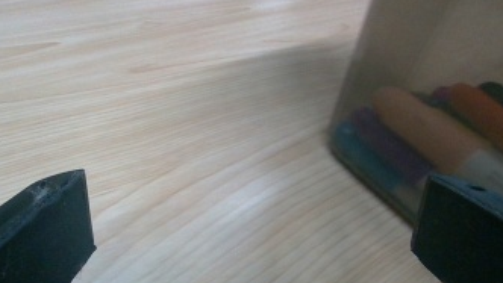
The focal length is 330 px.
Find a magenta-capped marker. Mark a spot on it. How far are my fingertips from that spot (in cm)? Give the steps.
Where the fingertips would meet: at (249, 194), depth: about 11.4 cm
Magenta-capped marker: at (382, 141), depth: about 16.6 cm
Forward = object depth - fingertip depth = 16.6 - 11.4 = 5.2 cm
Right of the fingertips: about 7.2 cm
Down from the fingertips: about -2.3 cm
Total distance = sqrt(forward^2 + right^2 + down^2) = sqrt(5.2^2 + 7.2^2 + (-2.3)^2) = 9.2 cm
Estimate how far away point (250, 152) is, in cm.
19.1
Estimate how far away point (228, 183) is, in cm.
17.3
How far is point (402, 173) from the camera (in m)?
0.161
